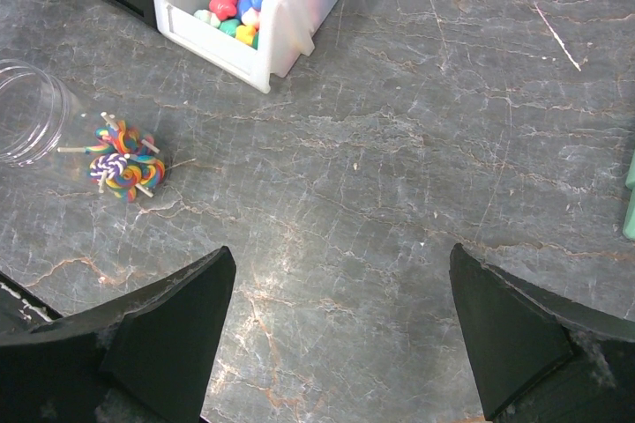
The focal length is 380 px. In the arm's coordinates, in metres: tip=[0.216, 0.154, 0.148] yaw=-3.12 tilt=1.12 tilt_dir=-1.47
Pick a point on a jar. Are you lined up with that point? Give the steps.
Jar: pixel (13, 111)
Spot straight below the gripper: (373, 277)
Error right in the picture ≈ -0.199 m
Error up in the picture ≈ 0.089 m
Picture right, in the arm's axes = (cos(yaw), sin(yaw)) = (cos(-3.12), sin(-3.12)) = (-1.000, -0.022)
Picture up, in the arm's axes = (-sin(yaw), cos(yaw)) = (0.022, -1.000)
Move = error right · picture right + error up · picture up = -0.199 · (-1.000, -0.022) + 0.089 · (0.022, -1.000) = (0.201, -0.085) m
Goal = tip + move = (0.216, 0.154) + (0.201, -0.085) = (0.417, 0.069) m
Distance to move = √(0.201² + (-0.085)²) = 0.218 m
Lined up (within 0.02 m)? 0.218 ≥ 0.02, so no
